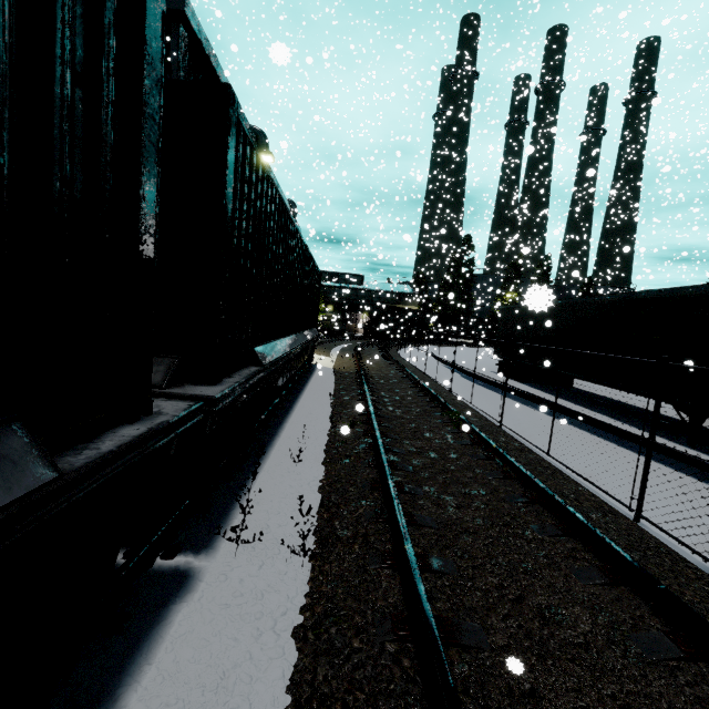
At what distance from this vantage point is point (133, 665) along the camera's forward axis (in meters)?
2.07

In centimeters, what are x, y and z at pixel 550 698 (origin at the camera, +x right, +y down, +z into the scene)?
(120, 212, 218)

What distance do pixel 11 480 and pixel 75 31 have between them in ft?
6.16

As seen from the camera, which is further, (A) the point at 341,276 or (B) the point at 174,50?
(A) the point at 341,276

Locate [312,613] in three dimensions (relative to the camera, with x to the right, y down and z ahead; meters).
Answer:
(-0.32, 1.98, 2.71)

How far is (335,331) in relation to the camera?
42781 millimetres

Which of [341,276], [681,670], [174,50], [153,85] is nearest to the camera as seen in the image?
[153,85]

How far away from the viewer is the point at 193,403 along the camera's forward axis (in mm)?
2650

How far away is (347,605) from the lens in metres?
2.77

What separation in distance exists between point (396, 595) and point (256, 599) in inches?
43.3

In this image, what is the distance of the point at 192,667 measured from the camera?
84.4 inches

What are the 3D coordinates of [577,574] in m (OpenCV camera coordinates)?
(2.11, 2.08, 3.35)

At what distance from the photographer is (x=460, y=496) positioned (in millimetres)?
4699

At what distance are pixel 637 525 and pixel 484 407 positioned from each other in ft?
21.6

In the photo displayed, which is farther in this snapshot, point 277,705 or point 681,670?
point 681,670

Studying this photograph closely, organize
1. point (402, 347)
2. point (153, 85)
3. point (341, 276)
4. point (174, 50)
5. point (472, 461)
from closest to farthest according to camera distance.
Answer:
point (153, 85) → point (472, 461) → point (174, 50) → point (402, 347) → point (341, 276)

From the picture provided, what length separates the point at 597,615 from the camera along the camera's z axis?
2879mm

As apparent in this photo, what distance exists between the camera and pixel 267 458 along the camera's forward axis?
5.23 meters

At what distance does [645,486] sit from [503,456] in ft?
6.02

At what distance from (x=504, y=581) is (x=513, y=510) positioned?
4.75ft

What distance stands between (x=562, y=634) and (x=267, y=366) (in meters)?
4.02

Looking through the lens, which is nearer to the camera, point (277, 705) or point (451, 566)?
point (277, 705)

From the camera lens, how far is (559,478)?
5812mm
